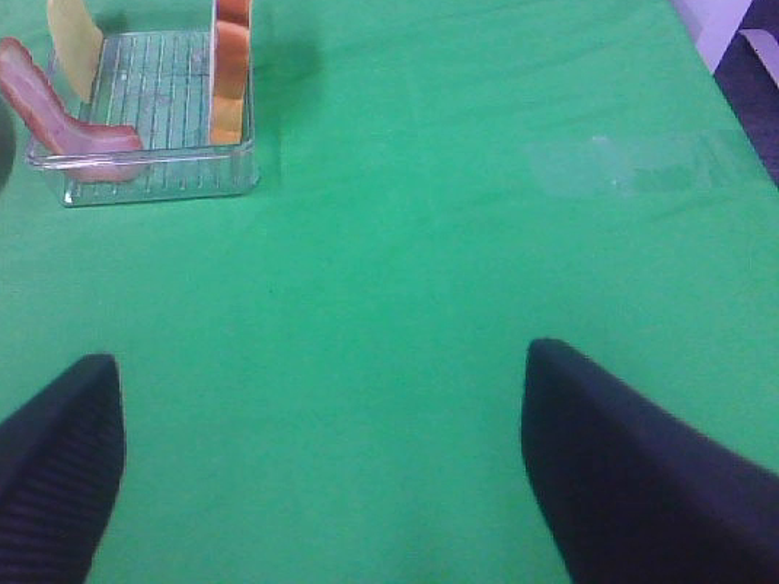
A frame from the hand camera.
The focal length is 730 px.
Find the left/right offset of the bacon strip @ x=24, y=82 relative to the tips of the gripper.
16.1 centimetres to the left
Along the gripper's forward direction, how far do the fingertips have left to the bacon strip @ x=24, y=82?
32.5 centimetres
